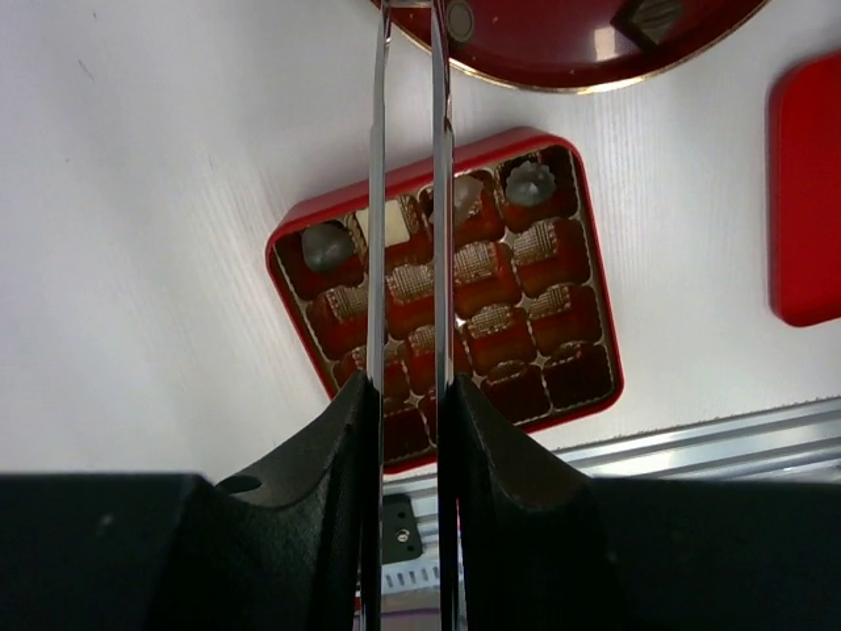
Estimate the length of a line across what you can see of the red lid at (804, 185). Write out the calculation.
Real size ≈ 18.2 cm
Edge pixels: (804, 65), (804, 325)
Apparent size = 325 − 65 = 260 px
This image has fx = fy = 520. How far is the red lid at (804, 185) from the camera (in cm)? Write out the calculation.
Depth = focal length × real size / apparent size = 520 × 18.2 / 260 = 36.4 cm
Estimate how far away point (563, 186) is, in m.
0.301
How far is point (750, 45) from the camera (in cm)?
30.6
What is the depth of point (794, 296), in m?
0.376
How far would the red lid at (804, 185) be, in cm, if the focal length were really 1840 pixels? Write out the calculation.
Depth = focal length × real size / apparent size = 1840 × 18.2 / 260 = 128.8 cm
